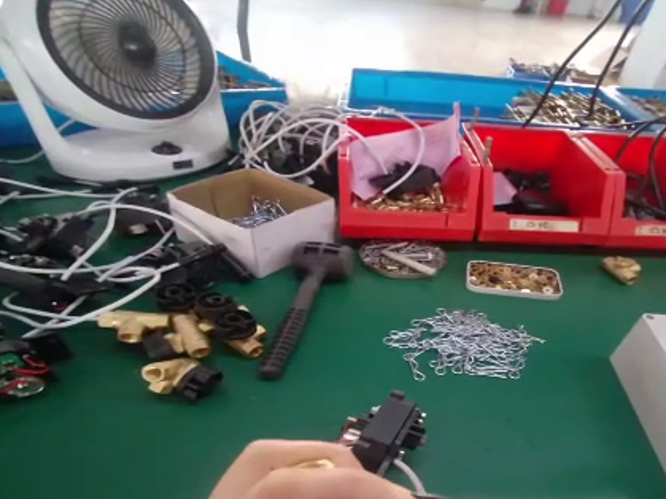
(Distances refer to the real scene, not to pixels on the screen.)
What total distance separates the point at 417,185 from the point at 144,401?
0.470 meters

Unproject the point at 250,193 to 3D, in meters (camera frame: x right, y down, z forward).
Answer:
(-0.097, -0.083, 0.666)

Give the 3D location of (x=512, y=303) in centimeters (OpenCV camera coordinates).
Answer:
(19.1, 7.6, 51.4)

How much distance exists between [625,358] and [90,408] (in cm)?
45.3

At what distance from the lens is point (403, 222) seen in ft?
1.982

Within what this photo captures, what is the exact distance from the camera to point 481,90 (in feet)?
3.860

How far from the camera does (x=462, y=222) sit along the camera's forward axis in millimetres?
597

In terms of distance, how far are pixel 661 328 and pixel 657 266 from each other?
0.273 metres

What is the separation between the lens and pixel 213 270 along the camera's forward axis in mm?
529

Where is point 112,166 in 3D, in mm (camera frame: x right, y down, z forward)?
(-284, -133, 755)

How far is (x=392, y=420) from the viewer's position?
1.002ft

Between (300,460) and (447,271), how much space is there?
440 mm

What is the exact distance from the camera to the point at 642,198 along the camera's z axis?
0.710 meters

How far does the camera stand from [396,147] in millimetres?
700

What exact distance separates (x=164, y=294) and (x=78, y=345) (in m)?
0.086

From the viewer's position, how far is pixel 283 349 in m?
0.422

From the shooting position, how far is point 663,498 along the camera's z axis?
28.6 centimetres
